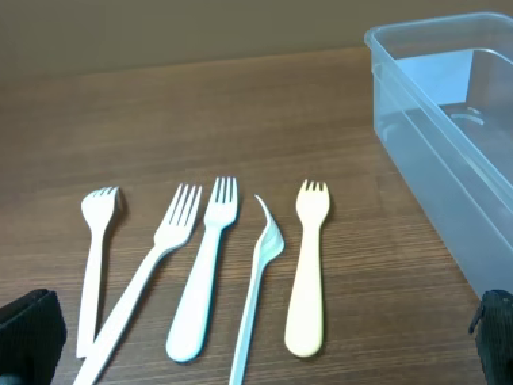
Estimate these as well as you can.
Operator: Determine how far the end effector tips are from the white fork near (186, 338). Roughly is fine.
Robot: about 0.19 meters
